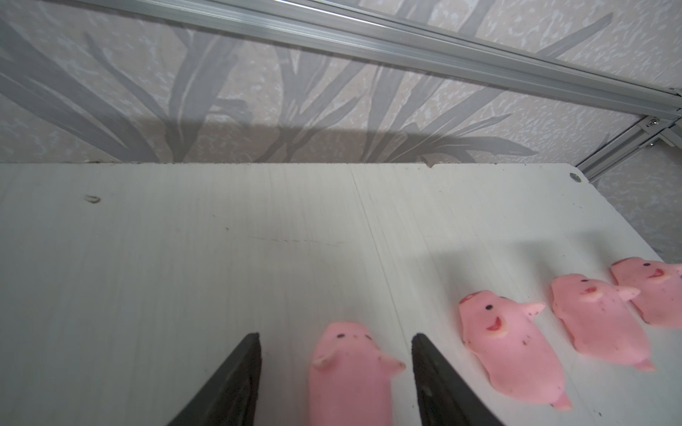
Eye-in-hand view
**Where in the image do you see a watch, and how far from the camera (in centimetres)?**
I can't find the watch in this picture.

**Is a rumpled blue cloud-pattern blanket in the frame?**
no

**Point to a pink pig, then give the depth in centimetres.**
(346, 372), 8 centimetres

